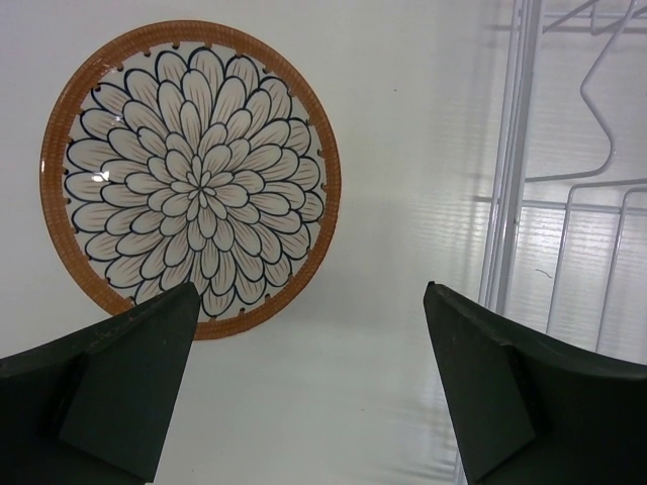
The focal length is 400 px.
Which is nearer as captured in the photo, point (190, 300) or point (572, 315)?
point (190, 300)

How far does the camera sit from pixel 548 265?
0.868 ft

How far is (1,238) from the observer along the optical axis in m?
0.312

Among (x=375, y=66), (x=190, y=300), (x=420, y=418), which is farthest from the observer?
(x=420, y=418)

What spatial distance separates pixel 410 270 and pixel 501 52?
15.5cm

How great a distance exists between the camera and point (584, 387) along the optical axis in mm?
57

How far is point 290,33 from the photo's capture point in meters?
0.270

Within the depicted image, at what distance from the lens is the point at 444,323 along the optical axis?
12.3 centimetres

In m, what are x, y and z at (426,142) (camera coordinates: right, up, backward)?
(0.067, 0.067, -0.266)

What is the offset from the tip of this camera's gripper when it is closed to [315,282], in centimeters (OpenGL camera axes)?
(-0.1, -1.0, -13.6)

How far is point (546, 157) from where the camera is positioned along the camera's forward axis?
0.846ft

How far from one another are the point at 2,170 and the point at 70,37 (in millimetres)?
115

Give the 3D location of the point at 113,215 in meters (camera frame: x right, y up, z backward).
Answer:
(-0.153, 0.020, -0.282)

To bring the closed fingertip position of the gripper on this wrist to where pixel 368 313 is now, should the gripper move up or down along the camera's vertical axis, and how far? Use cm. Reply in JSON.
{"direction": "down", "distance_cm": 3.2}

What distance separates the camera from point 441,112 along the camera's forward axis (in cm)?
26.3

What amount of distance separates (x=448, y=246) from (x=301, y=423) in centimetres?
17.1

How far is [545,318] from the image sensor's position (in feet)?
0.881

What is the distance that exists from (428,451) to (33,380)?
0.285 m

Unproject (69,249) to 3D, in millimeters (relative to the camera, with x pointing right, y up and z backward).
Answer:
(-177, -4, -268)

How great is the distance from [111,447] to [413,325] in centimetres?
22.1

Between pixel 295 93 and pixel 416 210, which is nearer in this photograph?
pixel 295 93

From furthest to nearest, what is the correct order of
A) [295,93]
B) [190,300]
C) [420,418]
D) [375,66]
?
1. [420,418]
2. [375,66]
3. [295,93]
4. [190,300]

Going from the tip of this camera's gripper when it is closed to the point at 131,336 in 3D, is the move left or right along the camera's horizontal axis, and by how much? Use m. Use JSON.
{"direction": "left", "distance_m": 0.042}

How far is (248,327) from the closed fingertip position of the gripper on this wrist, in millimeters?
120

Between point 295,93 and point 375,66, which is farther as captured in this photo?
point 375,66

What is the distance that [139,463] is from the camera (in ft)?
0.331

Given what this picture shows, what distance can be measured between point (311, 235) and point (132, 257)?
0.435 ft
